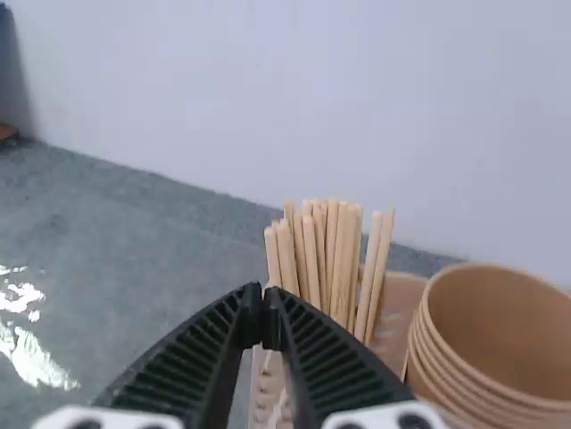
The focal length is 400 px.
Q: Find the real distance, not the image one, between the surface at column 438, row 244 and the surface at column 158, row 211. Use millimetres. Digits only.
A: 351
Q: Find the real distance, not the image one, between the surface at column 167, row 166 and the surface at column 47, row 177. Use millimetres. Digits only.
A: 151
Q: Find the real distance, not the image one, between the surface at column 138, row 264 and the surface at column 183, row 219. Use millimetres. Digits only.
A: 89
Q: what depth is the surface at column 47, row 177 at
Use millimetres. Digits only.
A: 530
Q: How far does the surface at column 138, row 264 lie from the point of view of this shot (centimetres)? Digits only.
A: 41.8
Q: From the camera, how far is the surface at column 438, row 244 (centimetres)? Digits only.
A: 50.4
